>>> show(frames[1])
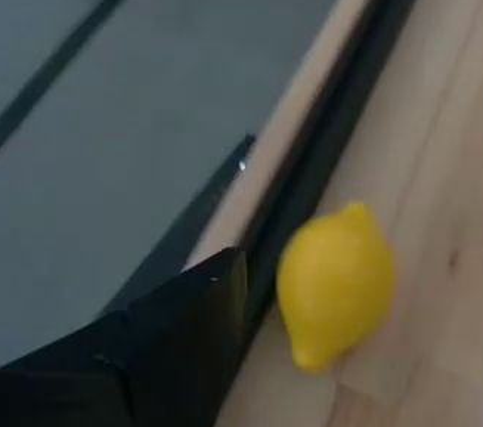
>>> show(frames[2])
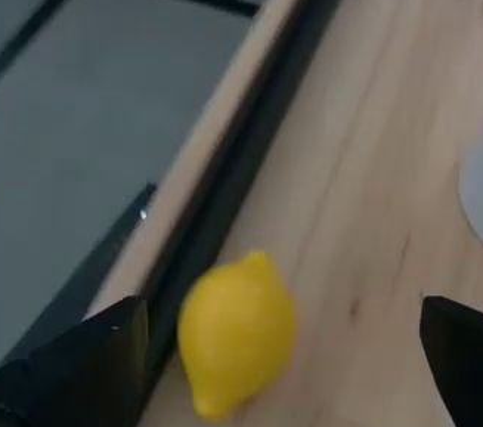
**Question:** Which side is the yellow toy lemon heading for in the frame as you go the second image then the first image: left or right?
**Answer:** Right

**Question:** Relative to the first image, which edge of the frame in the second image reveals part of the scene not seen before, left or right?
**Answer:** Right

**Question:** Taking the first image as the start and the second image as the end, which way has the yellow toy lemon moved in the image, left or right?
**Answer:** Left

